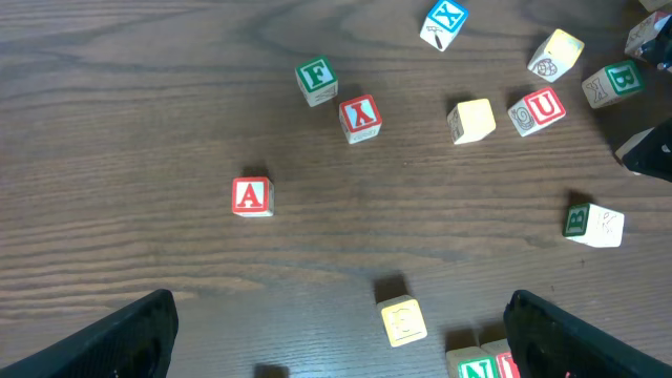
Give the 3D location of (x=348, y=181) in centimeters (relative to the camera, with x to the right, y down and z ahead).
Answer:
(0.9, -0.8, 32.0)

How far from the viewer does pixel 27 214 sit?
0.310 m

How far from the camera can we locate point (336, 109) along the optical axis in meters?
0.334

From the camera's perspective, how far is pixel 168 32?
0.347 metres

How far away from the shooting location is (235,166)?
32.2 cm

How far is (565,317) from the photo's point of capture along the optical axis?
0.243 ft

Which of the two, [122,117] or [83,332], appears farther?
[122,117]

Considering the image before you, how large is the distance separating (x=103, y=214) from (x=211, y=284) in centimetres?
12.1

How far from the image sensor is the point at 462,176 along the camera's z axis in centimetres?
32.2

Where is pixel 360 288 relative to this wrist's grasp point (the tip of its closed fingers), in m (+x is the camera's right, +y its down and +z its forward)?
(0.021, 0.054, 0.207)

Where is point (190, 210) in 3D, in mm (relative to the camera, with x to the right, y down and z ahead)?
(-136, 19, 313)

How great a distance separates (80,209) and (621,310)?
49.9 centimetres

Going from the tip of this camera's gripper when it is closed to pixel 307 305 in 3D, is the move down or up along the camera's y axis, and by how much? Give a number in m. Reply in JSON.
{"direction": "down", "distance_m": 0.067}

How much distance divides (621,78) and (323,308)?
1.123 ft

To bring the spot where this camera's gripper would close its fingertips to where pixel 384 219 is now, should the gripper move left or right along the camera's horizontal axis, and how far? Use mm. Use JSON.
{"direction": "right", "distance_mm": 44}

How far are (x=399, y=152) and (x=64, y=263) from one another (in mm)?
321

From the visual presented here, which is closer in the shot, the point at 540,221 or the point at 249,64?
the point at 540,221

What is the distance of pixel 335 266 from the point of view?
30.6 cm

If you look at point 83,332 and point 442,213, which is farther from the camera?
point 442,213

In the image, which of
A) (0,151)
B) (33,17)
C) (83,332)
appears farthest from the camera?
(33,17)

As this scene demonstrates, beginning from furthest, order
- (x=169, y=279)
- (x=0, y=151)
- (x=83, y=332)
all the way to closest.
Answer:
(x=0, y=151) > (x=169, y=279) > (x=83, y=332)

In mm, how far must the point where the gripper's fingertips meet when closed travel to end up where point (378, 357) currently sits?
228

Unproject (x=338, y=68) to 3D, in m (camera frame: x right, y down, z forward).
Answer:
(0.000, -0.121, 0.342)

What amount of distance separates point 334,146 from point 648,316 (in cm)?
32.1

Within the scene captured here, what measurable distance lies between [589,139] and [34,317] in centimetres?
53.6

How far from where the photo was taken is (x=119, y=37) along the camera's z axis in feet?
1.133

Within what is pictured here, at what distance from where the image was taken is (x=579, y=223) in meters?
0.296
